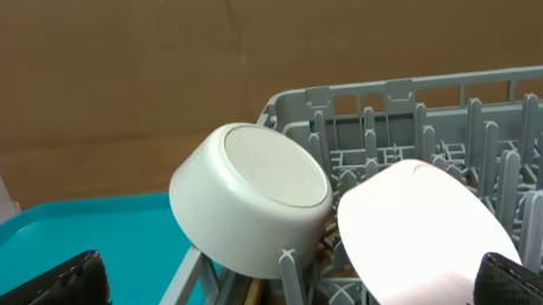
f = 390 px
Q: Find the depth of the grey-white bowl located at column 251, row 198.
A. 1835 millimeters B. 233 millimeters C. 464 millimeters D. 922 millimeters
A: B. 233 millimeters
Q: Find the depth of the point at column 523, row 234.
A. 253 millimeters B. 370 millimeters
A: A. 253 millimeters
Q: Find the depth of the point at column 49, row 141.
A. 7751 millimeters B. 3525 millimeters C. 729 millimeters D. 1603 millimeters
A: C. 729 millimeters
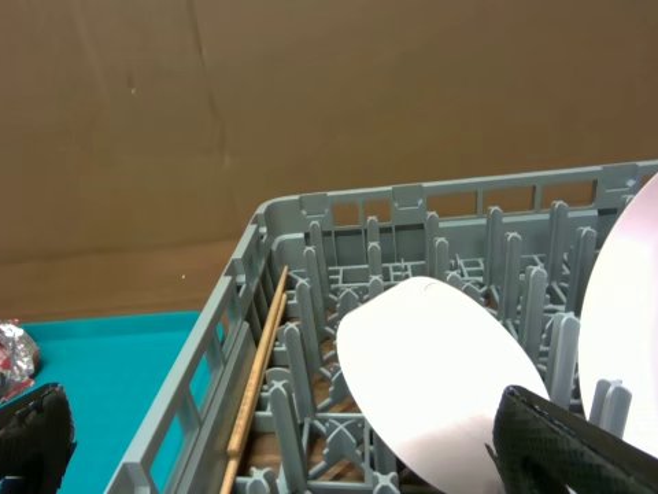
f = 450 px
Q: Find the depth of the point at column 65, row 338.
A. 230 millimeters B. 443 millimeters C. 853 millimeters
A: B. 443 millimeters
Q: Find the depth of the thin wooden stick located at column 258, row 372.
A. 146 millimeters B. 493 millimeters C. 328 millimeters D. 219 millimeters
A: C. 328 millimeters
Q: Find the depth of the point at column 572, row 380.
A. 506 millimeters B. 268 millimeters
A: B. 268 millimeters
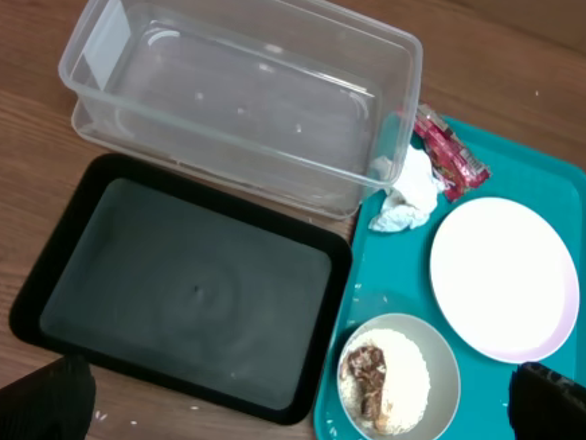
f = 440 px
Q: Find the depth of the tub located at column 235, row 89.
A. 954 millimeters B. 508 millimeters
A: B. 508 millimeters
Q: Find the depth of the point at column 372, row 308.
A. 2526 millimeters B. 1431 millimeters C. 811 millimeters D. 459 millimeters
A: D. 459 millimeters
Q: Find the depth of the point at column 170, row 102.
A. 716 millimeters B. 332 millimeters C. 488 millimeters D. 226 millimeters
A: C. 488 millimeters
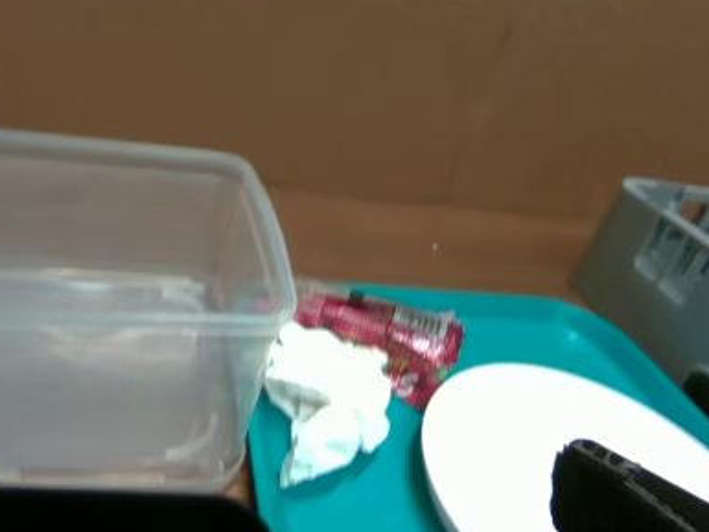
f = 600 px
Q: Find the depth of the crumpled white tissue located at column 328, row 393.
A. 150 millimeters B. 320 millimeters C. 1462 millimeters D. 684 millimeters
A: B. 320 millimeters
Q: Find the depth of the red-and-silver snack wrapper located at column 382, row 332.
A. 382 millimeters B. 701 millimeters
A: A. 382 millimeters
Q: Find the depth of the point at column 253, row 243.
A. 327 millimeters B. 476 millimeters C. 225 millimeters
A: A. 327 millimeters
